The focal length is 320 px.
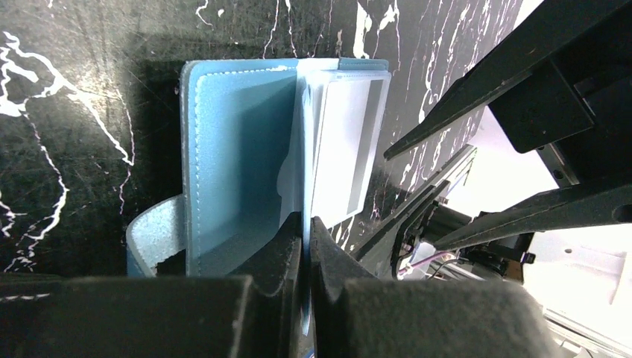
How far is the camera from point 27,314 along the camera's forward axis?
0.075 meters

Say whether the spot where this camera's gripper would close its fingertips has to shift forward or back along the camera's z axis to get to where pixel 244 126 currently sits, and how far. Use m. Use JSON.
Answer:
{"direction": "back", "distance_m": 0.035}

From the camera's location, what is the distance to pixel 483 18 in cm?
36.8

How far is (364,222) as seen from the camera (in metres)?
0.293

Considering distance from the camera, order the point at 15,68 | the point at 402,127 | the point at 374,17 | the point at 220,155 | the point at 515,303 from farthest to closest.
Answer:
the point at 402,127, the point at 374,17, the point at 220,155, the point at 15,68, the point at 515,303

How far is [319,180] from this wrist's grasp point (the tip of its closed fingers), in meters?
0.027

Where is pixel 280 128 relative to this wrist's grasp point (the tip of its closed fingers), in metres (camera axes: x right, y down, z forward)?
(-0.009, -0.039, -0.020)

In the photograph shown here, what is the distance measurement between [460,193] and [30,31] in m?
0.791

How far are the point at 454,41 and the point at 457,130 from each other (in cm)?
20.0

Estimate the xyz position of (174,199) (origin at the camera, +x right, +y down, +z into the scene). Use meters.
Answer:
(-0.046, 0.006, 0.110)

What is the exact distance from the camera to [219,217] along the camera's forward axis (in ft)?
0.389

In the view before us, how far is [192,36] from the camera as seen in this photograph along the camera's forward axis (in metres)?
0.100

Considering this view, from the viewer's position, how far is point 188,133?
0.097 metres

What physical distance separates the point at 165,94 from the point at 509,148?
28.03 inches

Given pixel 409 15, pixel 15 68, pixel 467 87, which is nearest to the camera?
pixel 15 68

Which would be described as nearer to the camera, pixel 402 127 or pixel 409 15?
pixel 409 15

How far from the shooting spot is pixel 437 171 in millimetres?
479

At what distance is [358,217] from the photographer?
0.276m

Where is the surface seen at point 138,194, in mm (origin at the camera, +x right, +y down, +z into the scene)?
(-56, 4, 104)

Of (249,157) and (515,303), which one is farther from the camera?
(249,157)

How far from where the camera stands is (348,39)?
0.168 metres

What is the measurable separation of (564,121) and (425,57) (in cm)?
13.0

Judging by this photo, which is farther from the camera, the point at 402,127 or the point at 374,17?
the point at 402,127

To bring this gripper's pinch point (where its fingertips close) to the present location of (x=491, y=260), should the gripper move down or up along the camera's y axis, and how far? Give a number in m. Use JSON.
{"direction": "down", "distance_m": 0.083}

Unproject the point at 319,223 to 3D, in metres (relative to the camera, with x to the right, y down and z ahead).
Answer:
(0.004, 0.016, 0.127)

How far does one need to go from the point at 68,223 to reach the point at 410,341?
0.098 metres

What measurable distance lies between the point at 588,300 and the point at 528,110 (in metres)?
0.326
